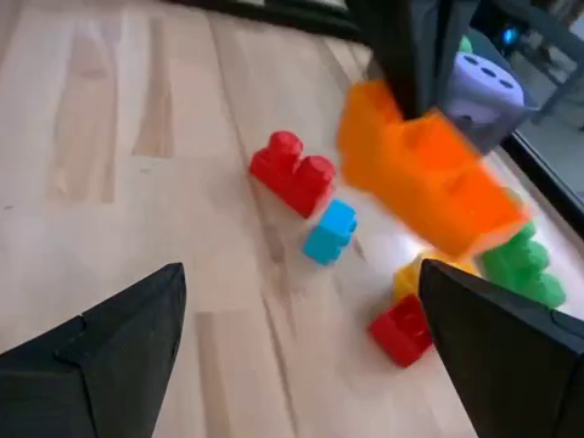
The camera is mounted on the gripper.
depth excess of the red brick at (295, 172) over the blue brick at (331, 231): 4 cm
